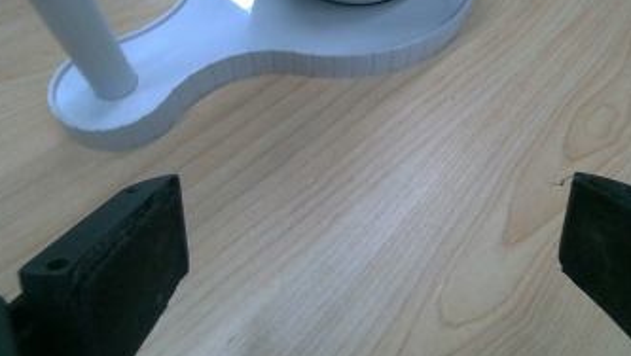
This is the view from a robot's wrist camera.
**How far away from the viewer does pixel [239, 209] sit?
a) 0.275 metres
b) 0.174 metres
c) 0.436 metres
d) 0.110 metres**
b)

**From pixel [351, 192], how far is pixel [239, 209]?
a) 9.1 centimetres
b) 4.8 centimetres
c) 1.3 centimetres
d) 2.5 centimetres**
b)

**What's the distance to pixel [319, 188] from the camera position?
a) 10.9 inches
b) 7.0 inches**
b)

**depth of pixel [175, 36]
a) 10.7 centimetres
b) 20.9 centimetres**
b)

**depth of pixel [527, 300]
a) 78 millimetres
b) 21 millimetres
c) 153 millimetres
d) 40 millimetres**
c)

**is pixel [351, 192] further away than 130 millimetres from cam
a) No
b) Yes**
b)

